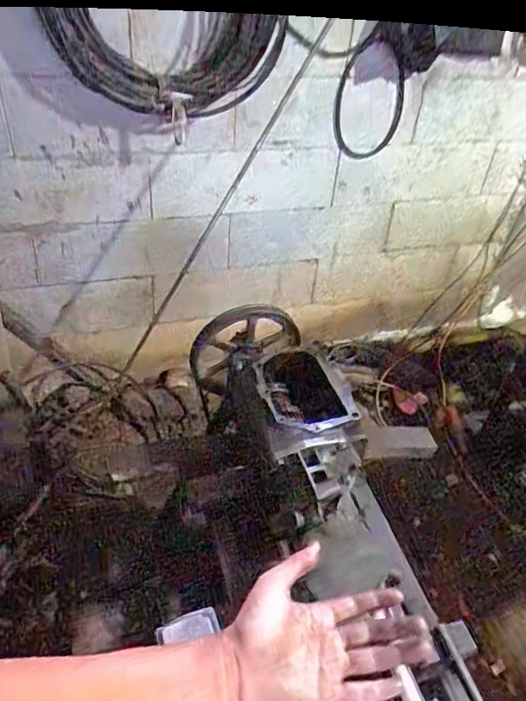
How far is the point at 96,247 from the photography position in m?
1.535

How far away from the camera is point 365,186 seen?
1.678 metres

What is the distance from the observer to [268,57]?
1.221 m

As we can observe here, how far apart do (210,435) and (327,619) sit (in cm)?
60.2

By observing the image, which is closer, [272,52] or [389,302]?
[272,52]

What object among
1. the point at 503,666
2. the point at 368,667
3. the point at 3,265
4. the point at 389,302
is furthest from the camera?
the point at 389,302

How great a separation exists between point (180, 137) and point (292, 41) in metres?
0.339

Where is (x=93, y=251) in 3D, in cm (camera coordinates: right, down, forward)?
(-49.3, -28.9, 153.8)

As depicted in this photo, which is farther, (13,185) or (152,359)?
(152,359)

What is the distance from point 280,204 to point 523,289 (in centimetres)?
113.4

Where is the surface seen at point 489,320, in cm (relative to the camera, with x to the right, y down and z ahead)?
(94.9, -12.8, 221.6)

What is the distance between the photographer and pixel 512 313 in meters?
2.181

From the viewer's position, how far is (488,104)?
163.6 centimetres

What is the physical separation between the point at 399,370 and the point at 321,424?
1.227m

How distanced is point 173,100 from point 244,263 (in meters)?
0.587

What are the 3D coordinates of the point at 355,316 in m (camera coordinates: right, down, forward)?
(0.356, -0.131, 2.041)

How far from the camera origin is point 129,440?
5.823 ft

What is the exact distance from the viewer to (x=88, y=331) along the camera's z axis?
5.615 feet

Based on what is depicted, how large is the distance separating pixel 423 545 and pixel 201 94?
142.4cm

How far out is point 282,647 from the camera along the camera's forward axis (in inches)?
16.06

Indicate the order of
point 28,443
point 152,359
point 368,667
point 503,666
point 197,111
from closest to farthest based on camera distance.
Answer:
1. point 368,667
2. point 197,111
3. point 503,666
4. point 28,443
5. point 152,359

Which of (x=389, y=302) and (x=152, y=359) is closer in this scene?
(x=152, y=359)

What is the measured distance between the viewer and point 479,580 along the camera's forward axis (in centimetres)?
151.5
